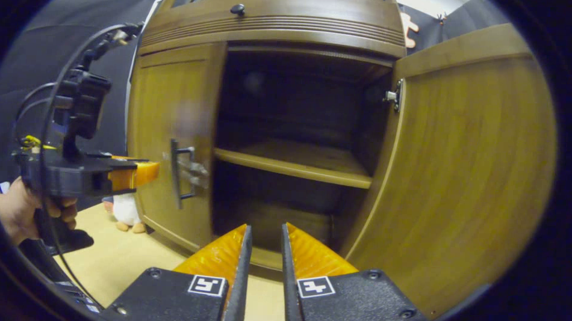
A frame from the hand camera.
Prompt: Tell me how far it is between the pale floor at 123,258 and the surface at 371,48. Answer in inches.
Response: 33.5

Prompt: How do the surface at 239,45 and the surface at 257,175 compare, which is closer to the camera?
Response: surface at 239,45

Prompt: please estimate depth for the pale floor at 123,258
Answer in inches.
Response: 14.2

Prompt: The shoe cabinet at 279,20 is how far from the camera, in inches?
Response: 9.9

